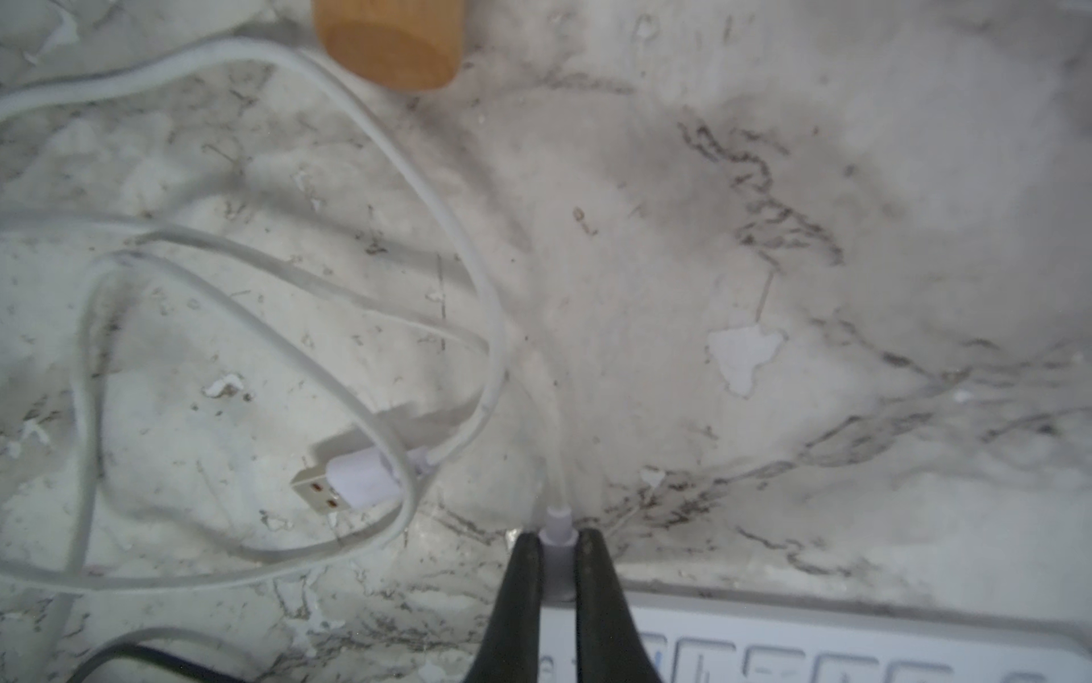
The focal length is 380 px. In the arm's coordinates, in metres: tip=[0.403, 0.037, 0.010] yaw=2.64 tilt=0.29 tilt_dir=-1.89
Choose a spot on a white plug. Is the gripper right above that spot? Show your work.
White plug: at (558, 524)
Spot straight below the gripper: (551, 557)
Gap right in the picture ~ 0.001 m
Gap up in the picture ~ 0.009 m
Picture right, in the arm's axes = (cos(yaw), sin(yaw)) = (cos(2.64), sin(2.64)) = (-0.877, 0.481)
Picture up, in the arm's axes = (-sin(yaw), cos(yaw)) = (-0.481, -0.877)
Move = gap right * picture right + gap up * picture up = 0.001 * (-0.877, 0.481) + 0.009 * (-0.481, -0.877) = (-0.005, -0.007) m
Goal = tip + move = (0.403, 0.037) + (-0.005, -0.007) = (0.398, 0.030) m
Distance to move = sqrt((-0.005)**2 + (-0.007)**2) = 0.009 m
Lined up (within 0.02 m)? 0.009 < 0.02, so yes
